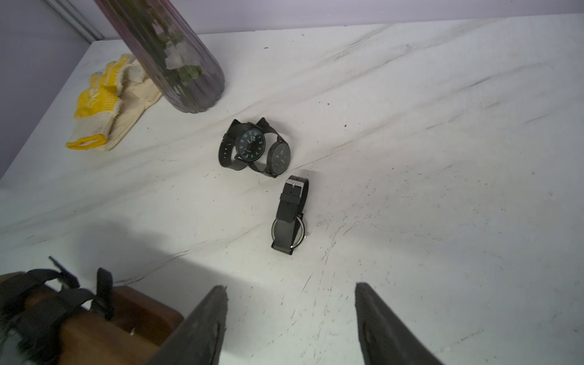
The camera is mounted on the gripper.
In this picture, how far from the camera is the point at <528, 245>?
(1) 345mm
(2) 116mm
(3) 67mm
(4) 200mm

(4) 200mm

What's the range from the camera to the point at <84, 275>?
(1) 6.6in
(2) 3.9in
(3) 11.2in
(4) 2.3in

(3) 11.2in

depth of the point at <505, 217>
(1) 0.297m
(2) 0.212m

(2) 0.212m

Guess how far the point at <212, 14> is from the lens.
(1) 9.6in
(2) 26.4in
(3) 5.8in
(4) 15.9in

(4) 15.9in

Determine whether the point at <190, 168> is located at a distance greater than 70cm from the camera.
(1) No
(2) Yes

(1) No

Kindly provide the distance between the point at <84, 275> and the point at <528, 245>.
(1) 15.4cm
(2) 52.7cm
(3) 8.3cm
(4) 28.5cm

(2) 52.7cm

